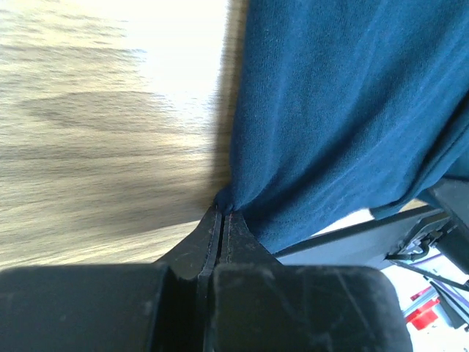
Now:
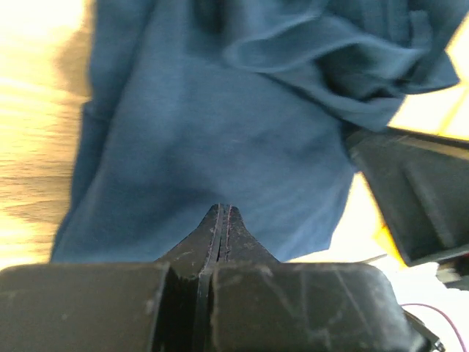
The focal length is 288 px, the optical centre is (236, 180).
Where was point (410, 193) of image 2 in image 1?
out of view
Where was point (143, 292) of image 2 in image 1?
on the gripper
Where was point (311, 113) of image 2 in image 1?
out of view
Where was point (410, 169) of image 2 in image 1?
out of view
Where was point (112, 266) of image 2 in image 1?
on the gripper
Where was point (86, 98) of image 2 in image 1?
out of view
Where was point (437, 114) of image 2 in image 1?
out of view
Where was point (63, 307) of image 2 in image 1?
on the gripper
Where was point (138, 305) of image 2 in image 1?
on the gripper
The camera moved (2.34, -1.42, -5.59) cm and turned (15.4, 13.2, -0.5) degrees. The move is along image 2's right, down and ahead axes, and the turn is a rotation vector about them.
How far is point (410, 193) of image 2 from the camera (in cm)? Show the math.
In image 1: out of view, so can't triangulate
Depth by eye: about 15.1 cm
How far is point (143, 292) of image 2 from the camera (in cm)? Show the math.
In image 1: it moves with the camera, so can't triangulate
Depth by eye: about 3.2 cm
